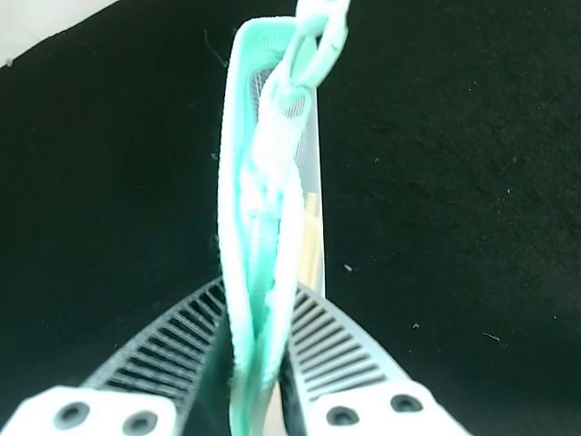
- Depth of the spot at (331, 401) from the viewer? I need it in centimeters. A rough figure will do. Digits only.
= 8
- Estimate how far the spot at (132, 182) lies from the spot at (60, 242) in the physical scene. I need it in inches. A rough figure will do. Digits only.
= 3
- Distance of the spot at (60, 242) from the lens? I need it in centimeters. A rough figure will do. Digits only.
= 31
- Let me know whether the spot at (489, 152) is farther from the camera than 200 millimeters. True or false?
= true
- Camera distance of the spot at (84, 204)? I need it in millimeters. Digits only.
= 313
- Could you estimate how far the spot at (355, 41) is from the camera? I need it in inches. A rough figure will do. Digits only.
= 12
